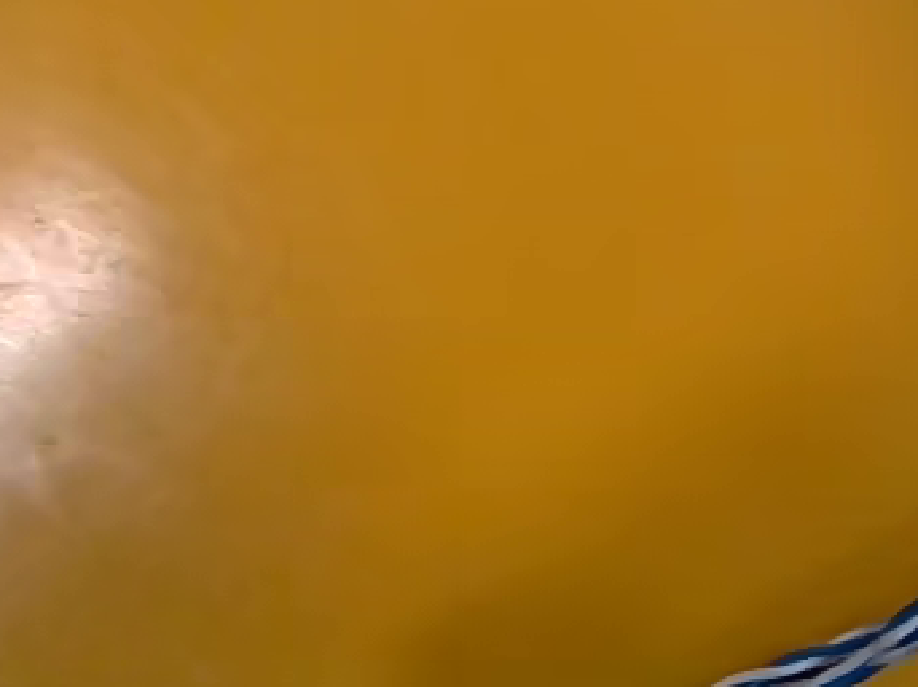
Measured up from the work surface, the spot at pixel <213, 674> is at 0.0 cm.
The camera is 10.8 cm above the work surface.
